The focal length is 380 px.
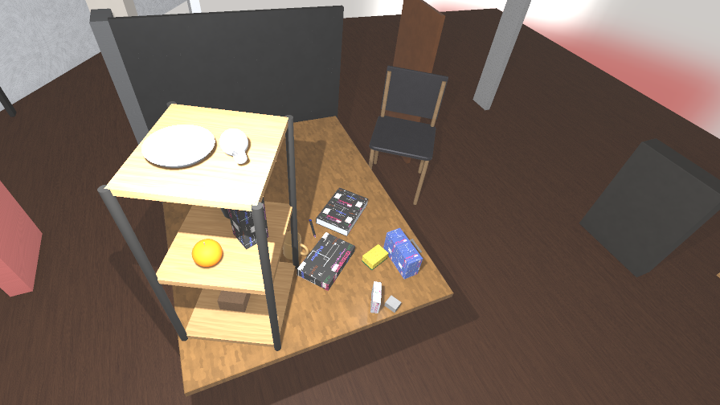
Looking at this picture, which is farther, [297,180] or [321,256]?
[297,180]

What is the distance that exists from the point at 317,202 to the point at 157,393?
1.217 meters

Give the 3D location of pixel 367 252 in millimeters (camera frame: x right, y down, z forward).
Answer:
(29, 190, 1424)

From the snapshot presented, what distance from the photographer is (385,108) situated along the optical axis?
9.131ft

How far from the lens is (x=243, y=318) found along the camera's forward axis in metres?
1.216

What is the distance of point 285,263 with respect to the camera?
138.0 centimetres

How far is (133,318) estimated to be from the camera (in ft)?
6.723

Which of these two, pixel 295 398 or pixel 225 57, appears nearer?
pixel 225 57

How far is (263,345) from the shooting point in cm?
117.3

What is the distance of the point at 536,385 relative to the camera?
200.0 cm

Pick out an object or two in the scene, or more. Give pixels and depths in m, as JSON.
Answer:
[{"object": "book", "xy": [341, 211], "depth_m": 1.563}, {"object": "sponge", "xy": [374, 257], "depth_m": 1.411}, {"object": "block", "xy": [393, 304], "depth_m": 1.296}]

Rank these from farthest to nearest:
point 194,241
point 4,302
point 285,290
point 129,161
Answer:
point 4,302, point 285,290, point 194,241, point 129,161

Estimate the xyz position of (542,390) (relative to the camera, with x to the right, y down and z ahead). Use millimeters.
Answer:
(959, 989, 1985)

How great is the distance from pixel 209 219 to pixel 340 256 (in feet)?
1.641

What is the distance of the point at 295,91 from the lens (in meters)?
1.906

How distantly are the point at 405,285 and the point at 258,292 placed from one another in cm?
60.8

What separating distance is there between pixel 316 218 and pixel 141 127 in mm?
1077

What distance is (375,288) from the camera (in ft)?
4.186
